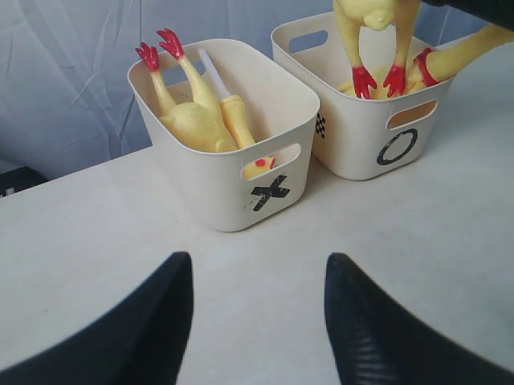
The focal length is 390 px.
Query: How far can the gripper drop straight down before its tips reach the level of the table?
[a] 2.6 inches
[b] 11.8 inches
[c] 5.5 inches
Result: b
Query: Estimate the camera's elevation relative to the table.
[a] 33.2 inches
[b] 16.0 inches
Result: b
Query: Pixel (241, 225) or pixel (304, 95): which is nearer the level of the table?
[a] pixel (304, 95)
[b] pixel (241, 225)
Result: b
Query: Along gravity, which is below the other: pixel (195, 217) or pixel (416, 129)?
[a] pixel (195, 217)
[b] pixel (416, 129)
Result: a
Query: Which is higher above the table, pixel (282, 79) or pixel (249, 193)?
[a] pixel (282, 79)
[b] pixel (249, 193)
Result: a
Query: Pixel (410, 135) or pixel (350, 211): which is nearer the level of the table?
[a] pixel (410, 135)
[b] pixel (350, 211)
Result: b
